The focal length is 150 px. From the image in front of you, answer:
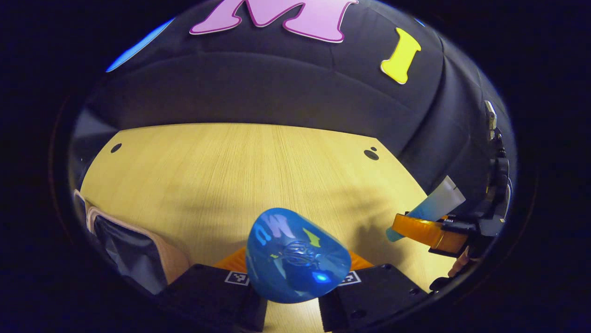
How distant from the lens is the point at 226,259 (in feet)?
0.275

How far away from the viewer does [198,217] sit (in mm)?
181

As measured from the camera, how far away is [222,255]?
148 mm

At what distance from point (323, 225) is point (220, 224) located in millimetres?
161

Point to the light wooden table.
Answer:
(257,171)

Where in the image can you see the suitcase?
(131,246)

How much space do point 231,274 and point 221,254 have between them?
12.0cm

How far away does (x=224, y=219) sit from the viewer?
193mm

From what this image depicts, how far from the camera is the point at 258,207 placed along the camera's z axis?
0.221 meters

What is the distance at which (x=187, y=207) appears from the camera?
0.186m

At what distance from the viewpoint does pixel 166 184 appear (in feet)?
0.658

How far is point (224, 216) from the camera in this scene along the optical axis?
19.5 cm

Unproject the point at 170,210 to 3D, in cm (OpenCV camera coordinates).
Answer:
(-20.5, 8.0, 17.0)

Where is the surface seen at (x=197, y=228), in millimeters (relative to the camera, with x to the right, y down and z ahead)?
(-144, 102, 168)
